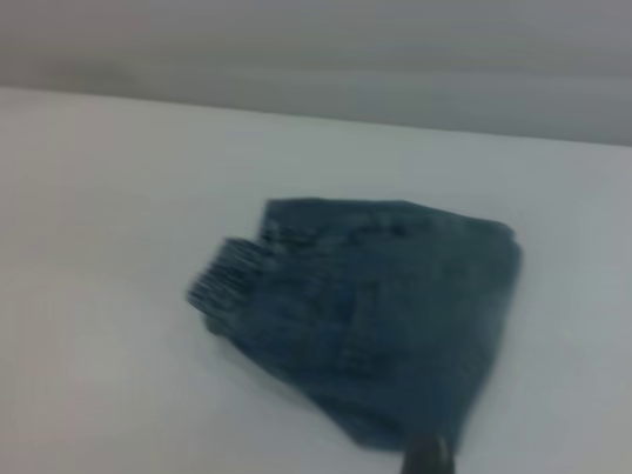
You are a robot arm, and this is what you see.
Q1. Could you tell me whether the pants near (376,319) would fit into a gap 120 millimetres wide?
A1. No

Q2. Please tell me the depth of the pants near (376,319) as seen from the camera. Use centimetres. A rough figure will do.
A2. 63 centimetres

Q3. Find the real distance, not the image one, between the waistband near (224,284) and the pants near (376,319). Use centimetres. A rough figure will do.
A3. 14 centimetres

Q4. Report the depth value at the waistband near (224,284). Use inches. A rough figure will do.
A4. 26 inches

